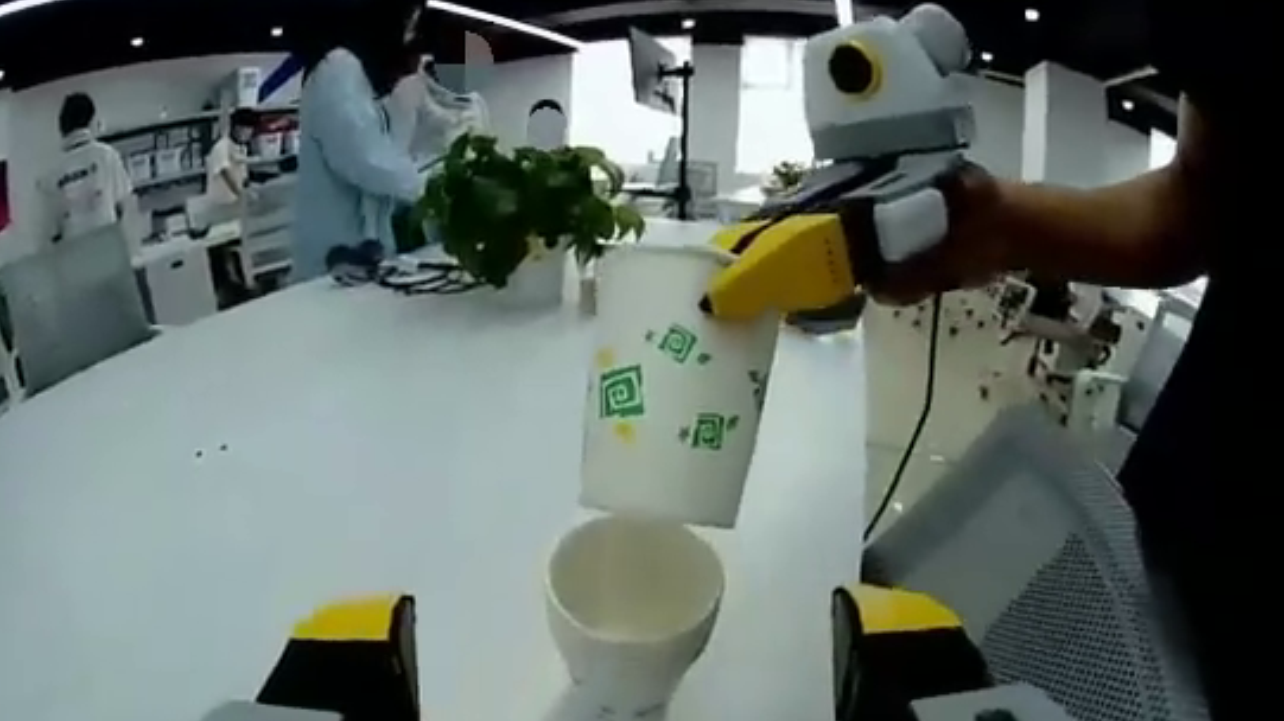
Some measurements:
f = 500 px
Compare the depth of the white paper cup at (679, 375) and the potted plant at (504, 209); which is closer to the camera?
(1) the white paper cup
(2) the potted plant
1

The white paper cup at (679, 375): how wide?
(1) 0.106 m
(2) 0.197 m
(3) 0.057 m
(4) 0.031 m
3

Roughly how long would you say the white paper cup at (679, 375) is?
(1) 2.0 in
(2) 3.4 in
2

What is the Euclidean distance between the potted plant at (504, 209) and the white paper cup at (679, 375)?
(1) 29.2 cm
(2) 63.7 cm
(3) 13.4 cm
2

